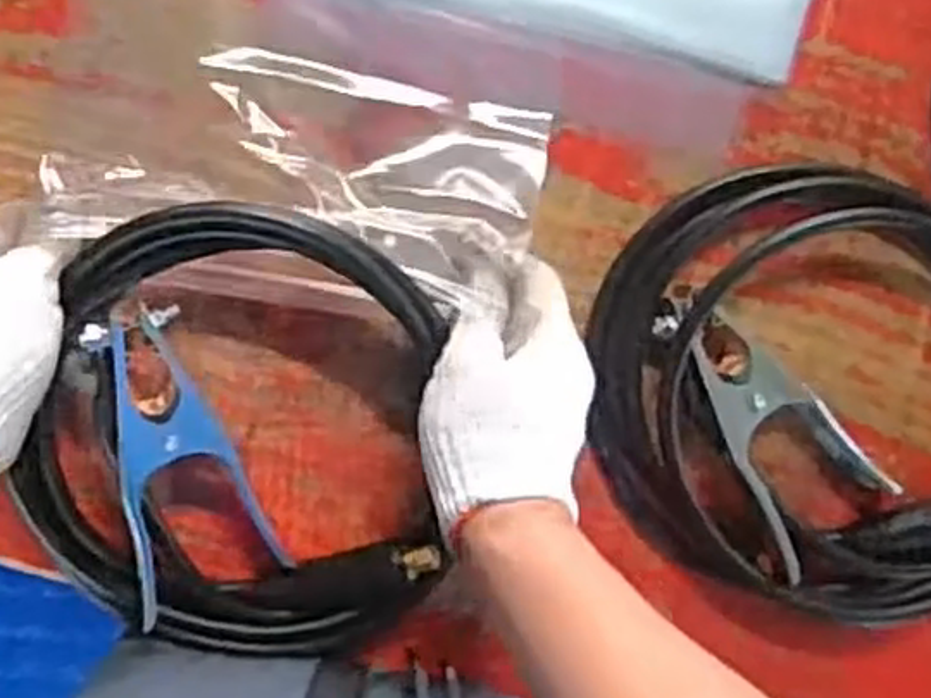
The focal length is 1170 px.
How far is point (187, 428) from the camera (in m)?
0.550
